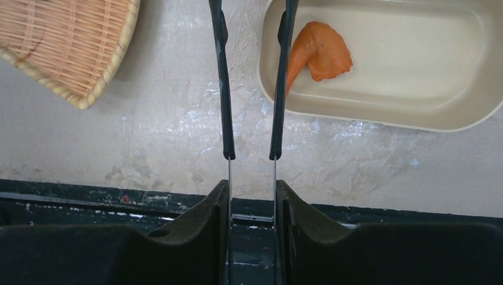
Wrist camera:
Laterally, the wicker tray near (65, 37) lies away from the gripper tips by 7.2 inches to the left.
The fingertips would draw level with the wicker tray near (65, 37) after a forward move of 6.4 inches.
